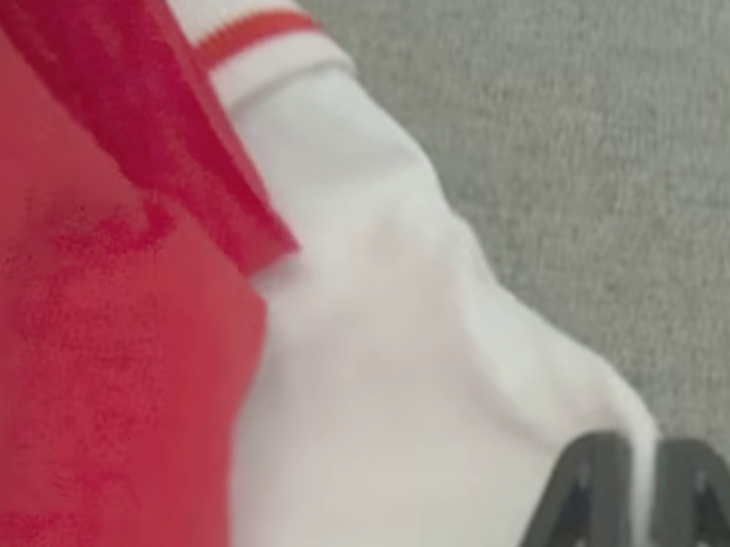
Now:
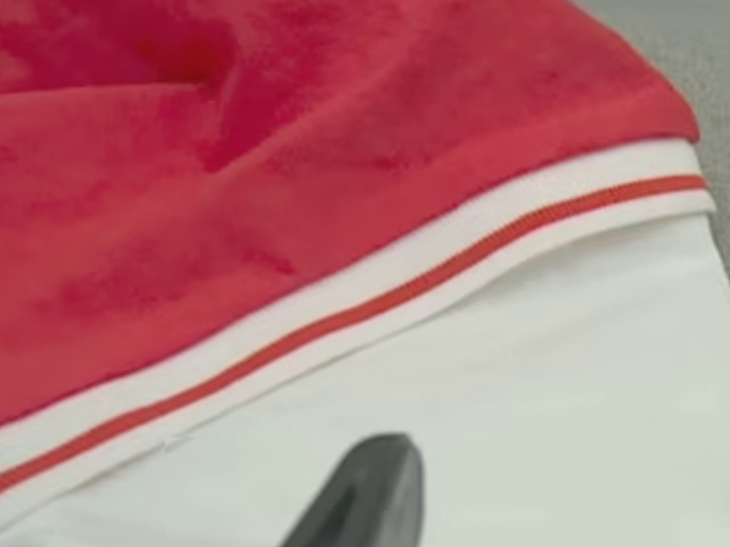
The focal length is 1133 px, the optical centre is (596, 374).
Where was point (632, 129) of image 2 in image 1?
moved
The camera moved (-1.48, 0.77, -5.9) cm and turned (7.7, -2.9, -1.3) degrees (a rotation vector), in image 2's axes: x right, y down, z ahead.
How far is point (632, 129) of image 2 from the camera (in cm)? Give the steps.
Match in image 1: it moved, so can't triangulate
Depth by eye ≈ 23.3 cm
